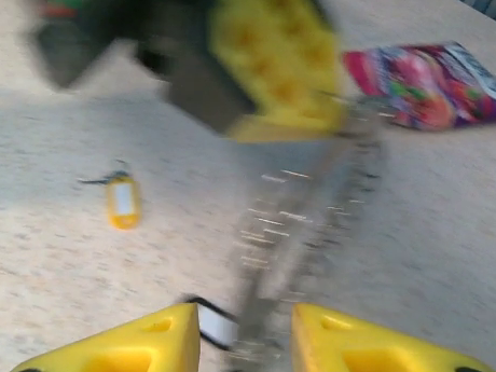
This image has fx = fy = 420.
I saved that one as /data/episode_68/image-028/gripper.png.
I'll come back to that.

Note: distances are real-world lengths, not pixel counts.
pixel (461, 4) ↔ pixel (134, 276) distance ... 59.3 cm
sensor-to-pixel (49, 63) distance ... 13.5 cm
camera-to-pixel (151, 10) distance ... 12.9 cm
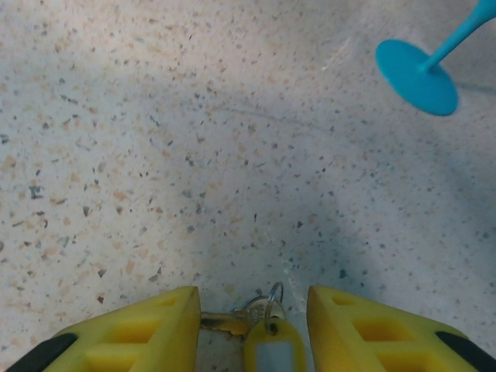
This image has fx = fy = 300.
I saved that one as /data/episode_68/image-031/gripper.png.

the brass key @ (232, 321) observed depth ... 10.4 cm
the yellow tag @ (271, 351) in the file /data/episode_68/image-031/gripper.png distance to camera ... 10.4 cm
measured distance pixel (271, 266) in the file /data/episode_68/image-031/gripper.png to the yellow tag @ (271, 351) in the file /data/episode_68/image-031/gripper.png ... 3.0 cm
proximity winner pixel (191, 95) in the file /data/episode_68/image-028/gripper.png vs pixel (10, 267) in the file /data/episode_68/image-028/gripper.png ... Pixel (191, 95) in the file /data/episode_68/image-028/gripper.png
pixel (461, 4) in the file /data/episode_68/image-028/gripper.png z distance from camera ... 60.1 cm
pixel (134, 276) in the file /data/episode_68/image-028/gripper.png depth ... 29.0 cm
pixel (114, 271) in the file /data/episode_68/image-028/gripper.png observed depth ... 29.1 cm
